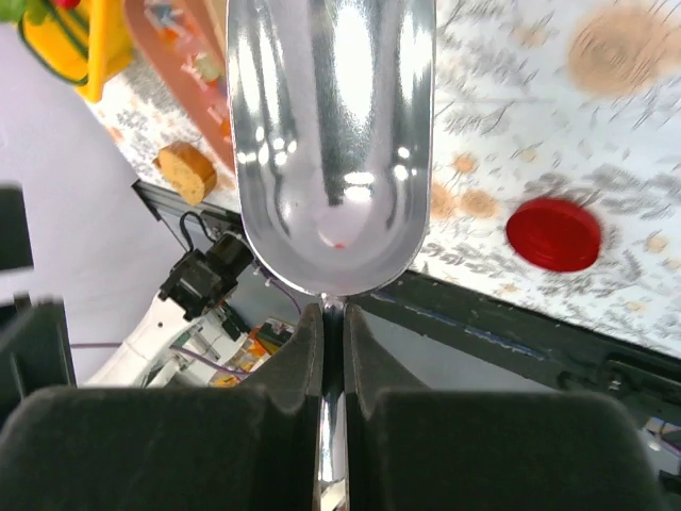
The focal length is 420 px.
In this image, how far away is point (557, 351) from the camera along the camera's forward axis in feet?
1.355

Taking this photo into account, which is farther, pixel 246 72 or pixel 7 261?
pixel 7 261

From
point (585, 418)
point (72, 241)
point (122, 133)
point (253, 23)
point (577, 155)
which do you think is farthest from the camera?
point (72, 241)

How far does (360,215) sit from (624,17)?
0.177 meters

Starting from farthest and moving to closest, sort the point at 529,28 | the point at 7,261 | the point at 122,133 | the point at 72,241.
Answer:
the point at 72,241 > the point at 122,133 > the point at 7,261 > the point at 529,28

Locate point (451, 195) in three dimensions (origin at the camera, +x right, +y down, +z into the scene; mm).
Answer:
(91, -53, 344)

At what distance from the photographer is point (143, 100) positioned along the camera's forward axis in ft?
1.790

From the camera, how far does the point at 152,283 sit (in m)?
0.907

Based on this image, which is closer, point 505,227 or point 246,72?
point 246,72

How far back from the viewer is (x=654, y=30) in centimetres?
19.3

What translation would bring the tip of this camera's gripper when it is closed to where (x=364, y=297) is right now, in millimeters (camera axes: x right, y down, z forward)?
(34, 32, 423)

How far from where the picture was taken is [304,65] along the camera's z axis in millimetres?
115

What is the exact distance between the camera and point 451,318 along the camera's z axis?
1.596 feet

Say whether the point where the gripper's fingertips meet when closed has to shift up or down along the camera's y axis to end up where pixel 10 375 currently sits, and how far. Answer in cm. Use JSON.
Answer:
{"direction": "down", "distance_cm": 4.1}

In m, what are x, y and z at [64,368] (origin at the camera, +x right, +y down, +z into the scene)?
(-0.157, 0.062, 0.235)

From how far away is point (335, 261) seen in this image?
0.432 ft

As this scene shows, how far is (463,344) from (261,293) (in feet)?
1.522

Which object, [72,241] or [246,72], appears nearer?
[246,72]

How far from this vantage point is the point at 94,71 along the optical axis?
1.400 feet

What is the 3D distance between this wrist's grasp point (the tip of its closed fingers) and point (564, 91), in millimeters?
192

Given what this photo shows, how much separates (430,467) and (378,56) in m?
0.112

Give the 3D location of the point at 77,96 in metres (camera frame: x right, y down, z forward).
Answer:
(-0.441, -0.274, 0.692)

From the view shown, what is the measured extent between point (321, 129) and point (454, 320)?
40.5 cm

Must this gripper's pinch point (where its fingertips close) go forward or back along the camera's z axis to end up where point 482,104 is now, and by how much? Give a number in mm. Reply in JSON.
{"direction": "forward", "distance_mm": 121}

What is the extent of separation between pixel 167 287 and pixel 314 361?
1.787 ft

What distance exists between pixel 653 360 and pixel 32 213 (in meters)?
0.864

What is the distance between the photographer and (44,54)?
464 millimetres
